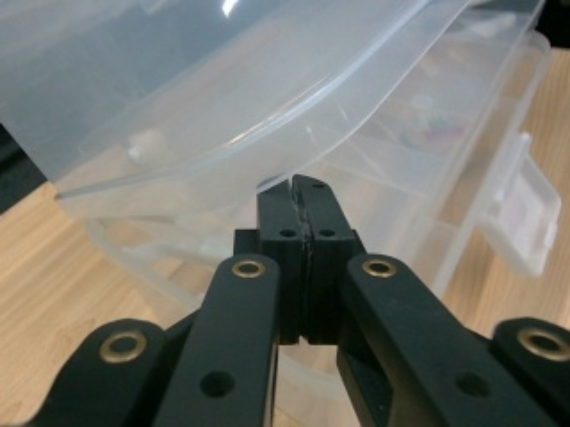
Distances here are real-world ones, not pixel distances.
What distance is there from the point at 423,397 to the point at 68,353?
28.3cm

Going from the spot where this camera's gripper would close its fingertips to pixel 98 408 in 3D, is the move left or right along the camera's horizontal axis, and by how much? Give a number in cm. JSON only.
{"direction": "left", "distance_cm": 2.7}

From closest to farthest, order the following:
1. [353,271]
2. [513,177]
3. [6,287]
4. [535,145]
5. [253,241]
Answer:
[353,271] → [253,241] → [513,177] → [6,287] → [535,145]

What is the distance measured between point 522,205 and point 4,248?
0.41m

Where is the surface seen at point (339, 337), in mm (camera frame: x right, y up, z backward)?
(12, -27, -86)

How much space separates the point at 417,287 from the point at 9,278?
35.6 centimetres

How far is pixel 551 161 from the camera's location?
35.7cm

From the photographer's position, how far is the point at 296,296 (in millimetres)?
89

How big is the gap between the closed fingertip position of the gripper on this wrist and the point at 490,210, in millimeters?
140

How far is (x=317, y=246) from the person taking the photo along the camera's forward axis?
86 mm

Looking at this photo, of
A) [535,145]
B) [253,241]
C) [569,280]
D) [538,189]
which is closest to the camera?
[253,241]

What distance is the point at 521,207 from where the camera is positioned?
9.30 inches

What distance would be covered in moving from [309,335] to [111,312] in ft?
0.79

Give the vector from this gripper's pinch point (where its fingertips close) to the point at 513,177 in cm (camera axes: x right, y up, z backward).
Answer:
(12.0, 2.2, -10.4)

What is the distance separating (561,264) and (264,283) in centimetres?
29.3

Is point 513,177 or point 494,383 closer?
point 494,383

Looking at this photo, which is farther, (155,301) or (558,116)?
(558,116)

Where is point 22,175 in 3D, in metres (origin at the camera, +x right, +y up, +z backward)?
(-1.053, 0.153, -1.477)

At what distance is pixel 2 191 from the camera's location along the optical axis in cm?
141.7

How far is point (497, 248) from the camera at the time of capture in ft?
0.71

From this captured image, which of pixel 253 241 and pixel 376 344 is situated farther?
pixel 253 241

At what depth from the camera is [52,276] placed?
0.31 meters

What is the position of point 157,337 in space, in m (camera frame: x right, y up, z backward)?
(-0.020, -0.019, -0.060)

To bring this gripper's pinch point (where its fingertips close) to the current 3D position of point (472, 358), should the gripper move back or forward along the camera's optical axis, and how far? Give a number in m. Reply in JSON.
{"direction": "back", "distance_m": 0.056}

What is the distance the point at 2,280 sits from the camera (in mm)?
313

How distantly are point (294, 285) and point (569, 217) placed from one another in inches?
12.37

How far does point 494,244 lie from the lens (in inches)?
8.47
